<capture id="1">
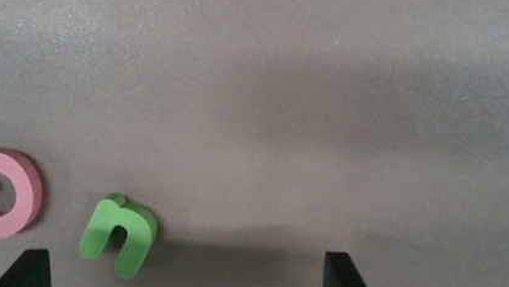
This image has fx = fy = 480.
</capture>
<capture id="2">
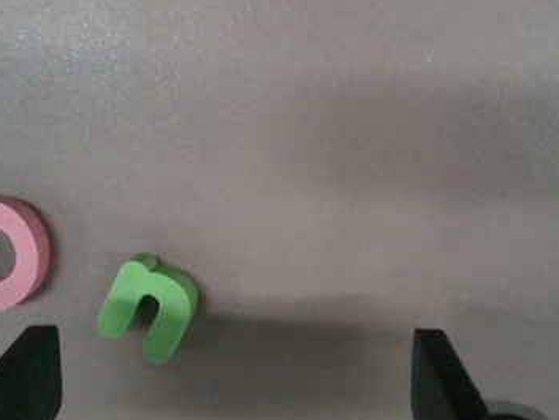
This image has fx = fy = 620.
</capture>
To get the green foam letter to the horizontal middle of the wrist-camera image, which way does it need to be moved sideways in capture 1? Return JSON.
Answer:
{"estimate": "right"}
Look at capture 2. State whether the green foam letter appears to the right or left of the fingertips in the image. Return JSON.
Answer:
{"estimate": "left"}
